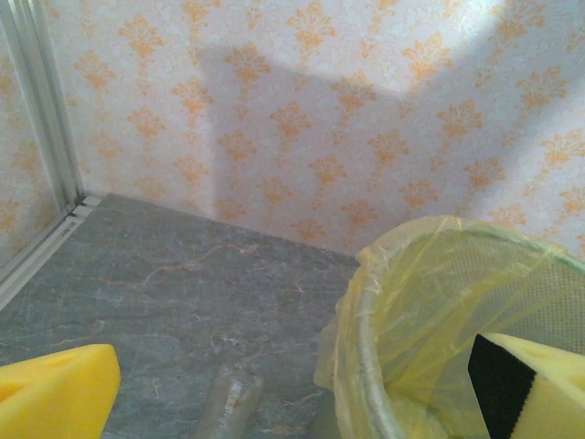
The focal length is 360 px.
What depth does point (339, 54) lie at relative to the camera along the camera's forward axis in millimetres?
439

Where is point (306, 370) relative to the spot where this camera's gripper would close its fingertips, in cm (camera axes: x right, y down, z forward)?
(2.3, 16.4, 38.1)

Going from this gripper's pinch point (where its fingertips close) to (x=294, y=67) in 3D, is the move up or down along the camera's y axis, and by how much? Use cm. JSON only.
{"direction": "up", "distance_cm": 23.0}

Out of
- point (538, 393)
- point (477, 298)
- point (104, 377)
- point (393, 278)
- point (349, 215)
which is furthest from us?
point (349, 215)

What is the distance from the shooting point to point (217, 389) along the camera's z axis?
397 mm

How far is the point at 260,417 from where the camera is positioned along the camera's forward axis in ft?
1.384

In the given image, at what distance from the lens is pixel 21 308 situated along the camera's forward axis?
18.09 inches

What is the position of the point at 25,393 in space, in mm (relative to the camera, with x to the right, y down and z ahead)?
(-49, 32, 66)

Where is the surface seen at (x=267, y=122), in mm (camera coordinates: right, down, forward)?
(-29, -140, 512)

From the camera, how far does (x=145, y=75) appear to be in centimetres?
49.5

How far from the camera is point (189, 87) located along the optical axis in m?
0.497

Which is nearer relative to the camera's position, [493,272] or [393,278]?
[393,278]

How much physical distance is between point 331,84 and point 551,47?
24.8 cm

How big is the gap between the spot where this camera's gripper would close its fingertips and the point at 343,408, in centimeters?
13.2

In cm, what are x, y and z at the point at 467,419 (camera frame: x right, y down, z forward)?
(21.1, 23.4, 41.9)

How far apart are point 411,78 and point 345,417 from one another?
39.5cm

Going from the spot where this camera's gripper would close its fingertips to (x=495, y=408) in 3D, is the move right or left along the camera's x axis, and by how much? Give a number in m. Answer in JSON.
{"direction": "right", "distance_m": 0.047}

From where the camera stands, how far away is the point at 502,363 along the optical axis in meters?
0.079

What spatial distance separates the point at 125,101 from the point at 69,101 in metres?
0.094

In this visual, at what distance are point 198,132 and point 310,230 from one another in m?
0.244

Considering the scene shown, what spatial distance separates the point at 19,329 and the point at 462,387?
537 mm

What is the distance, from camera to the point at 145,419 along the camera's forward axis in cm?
39.7

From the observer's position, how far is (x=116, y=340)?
45.4cm

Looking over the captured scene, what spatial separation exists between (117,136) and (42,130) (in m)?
0.105

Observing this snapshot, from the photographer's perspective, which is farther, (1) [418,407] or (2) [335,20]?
(1) [418,407]

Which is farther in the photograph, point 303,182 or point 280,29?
point 303,182

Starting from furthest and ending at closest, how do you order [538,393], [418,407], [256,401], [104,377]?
[418,407] > [256,401] > [104,377] > [538,393]
